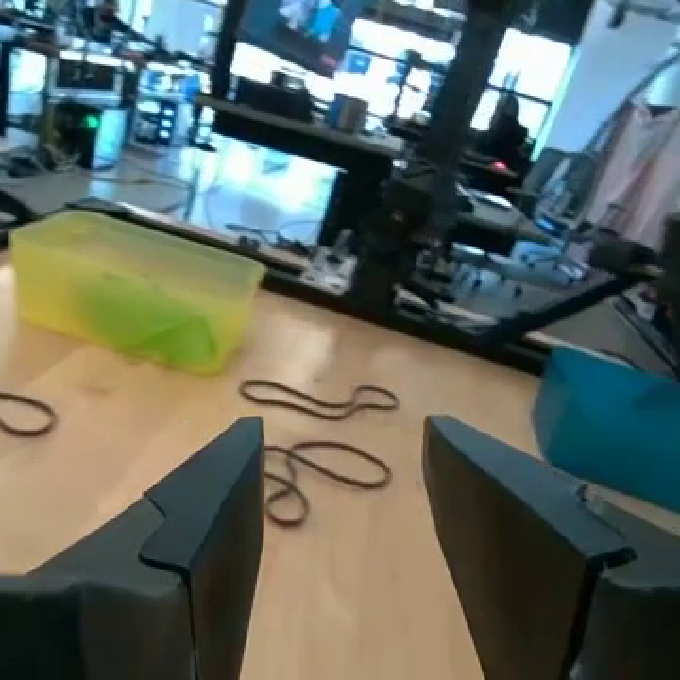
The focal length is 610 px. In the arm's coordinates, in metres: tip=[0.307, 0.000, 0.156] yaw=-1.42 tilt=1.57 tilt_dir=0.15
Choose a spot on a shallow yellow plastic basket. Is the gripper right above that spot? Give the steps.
Shallow yellow plastic basket: pixel (125, 286)
Where the gripper would land: below the image
Offset right in the image ≈ -0.110 m
Offset up in the image ≈ 0.345 m
Image right, in the arm's axes = (cos(yaw), sin(yaw)) = (cos(-1.42), sin(-1.42)) = (0.150, -0.989)
Image up, in the arm's axes = (-sin(yaw), cos(yaw)) = (0.989, 0.150)
Move = offset right × image right + offset up × image up = -0.110 × (0.150, -0.989) + 0.345 × (0.989, 0.150) = (0.325, 0.161) m
New position = tip + move = (0.307, 0.000) + (0.325, 0.161) = (0.632, 0.161) m
Length of the move = √(0.325² + 0.161²) = 0.363 m
Lined up (within 0.02 m)? 0.363 ≥ 0.02, so no
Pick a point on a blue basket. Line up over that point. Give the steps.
Blue basket: pixel (650, 437)
Where the gripper would land: below the image
Offset right in the image ≈ 0.293 m
Offset up in the image ≈ 0.305 m
Image right, in the arm's axes = (cos(yaw), sin(yaw)) = (cos(-1.42), sin(-1.42)) = (0.150, -0.989)
Image up, in the arm's axes = (-sin(yaw), cos(yaw)) = (0.989, 0.150)
Move = offset right × image right + offset up × image up = 0.293 × (0.150, -0.989) + 0.305 × (0.989, 0.150) = (0.346, -0.244) m
New position = tip + move = (0.307, 0.000) + (0.346, -0.244) = (0.653, -0.244) m
Length of the move = √(0.346² + (-0.244)²) = 0.423 m
Lined up already (within 0.02 m)? 0.423 ≥ 0.02, so no
